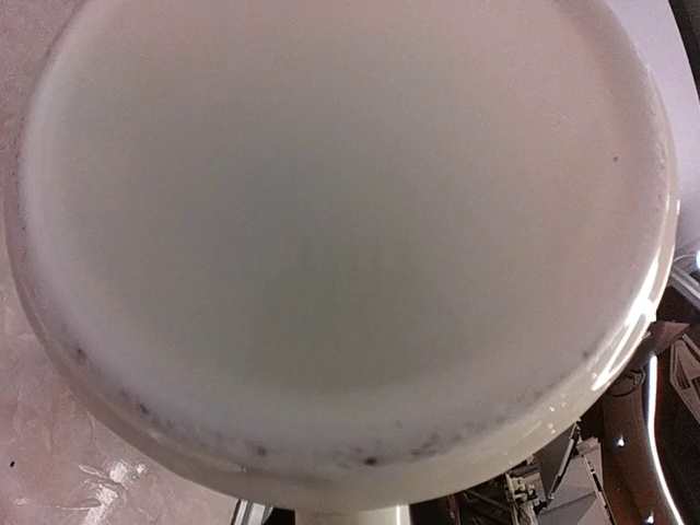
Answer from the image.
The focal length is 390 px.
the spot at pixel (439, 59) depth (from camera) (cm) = 8
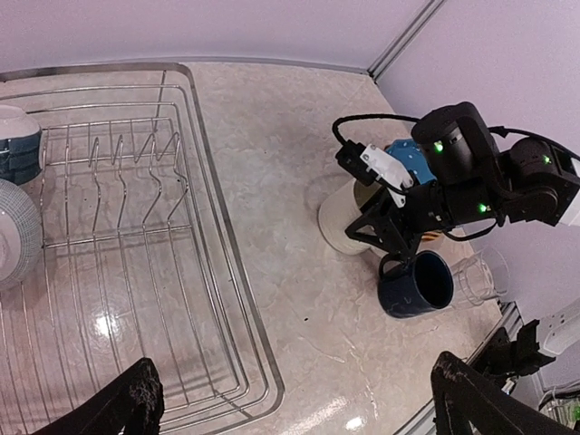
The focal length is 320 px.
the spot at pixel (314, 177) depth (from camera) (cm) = 52
